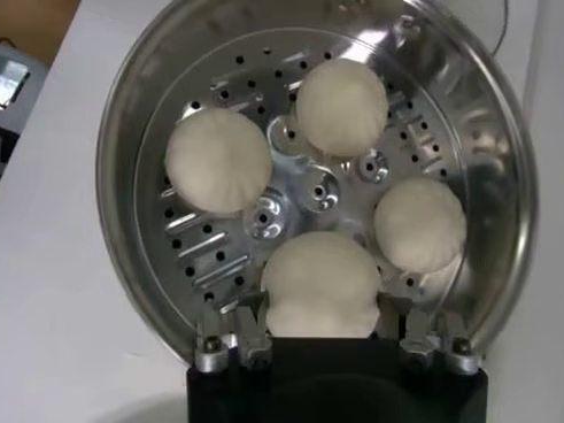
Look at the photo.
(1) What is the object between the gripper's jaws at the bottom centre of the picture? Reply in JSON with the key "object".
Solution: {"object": "pale bun"}
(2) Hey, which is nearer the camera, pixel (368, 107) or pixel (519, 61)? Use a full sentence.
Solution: From the camera's viewpoint, the closer of pixel (368, 107) and pixel (519, 61) is pixel (368, 107).
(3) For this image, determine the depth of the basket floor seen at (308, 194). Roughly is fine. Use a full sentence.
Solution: Relative to the camera, the basket floor seen at (308, 194) sits at a depth of 310 mm.
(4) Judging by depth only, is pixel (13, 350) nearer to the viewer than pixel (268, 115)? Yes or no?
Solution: no
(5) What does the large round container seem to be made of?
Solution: Shiny metal, likely stainless steel
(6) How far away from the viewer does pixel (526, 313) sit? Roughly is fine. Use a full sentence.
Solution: Pixel (526, 313) appears at a camera distance of 494 mm.
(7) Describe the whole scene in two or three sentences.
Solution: A round, shiny metal steamer with a perforated base sits on a white surface, holding four pale, rounded buns. A black gripper reaches in from the bottom edge, with its jaws around the nearest bun. Part of a greyish object and a brown area show at the upper left.
